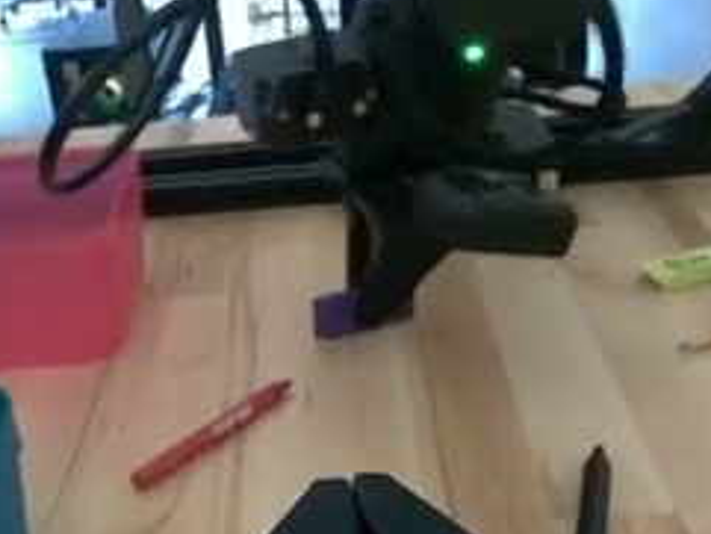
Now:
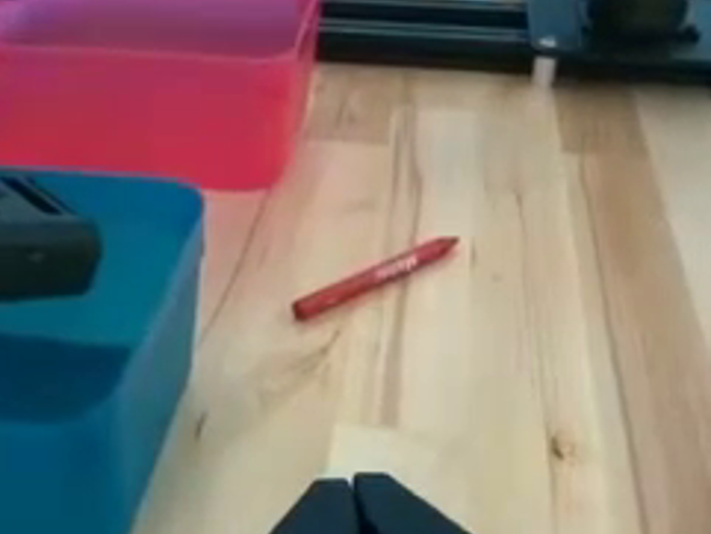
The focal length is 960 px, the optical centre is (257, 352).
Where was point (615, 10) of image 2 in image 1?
[428, 131]
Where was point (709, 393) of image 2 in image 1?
[536, 502]
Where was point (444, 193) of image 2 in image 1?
[277, 335]
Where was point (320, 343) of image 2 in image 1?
[161, 511]
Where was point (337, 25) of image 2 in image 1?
[170, 180]
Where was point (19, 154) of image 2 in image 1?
out of view
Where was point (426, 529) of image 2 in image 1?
on the gripper
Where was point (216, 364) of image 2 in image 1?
out of view
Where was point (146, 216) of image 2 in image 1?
out of view
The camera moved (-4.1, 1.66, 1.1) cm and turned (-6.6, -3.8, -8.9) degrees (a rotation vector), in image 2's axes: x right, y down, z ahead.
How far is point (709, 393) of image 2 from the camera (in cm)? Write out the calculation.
Same point in image 1: (536, 502)
Lens distortion: small
Without the rotation = (536, 502) rotated by (6.6, 3.8, 8.9) degrees = (583, 439)
Shift in x = 583 - 709 = -126 px
Pixels from centre = 583 - 257 = 326 px
Depth = (focal length × move right - pixels from centre × move ahead) / shift = (960 × (-4.1) - 326 × 1.1) / (-126) = (-3936 - 358.6) / (-126) = -4294.6 / (-126) = 34.1 cm
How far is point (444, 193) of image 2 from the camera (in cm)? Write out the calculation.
Same point in image 1: (277, 335)
Lens distortion: small
Without the rotation = (277, 335) rotated by (6.6, 3.8, 8.9) degrees = (352, 232)
Shift in x = 352 - 444 = -92 px
Pixels from centre = 352 - 257 = 95 px
Depth = (focal length × move right - pixels from centre × move ahead) / shift = (960 × (-4.1) - 95 × 1.1) / (-92) = (-3936 - 104.5) / (-92) = -4040.5 / (-92) = 43.9 cm
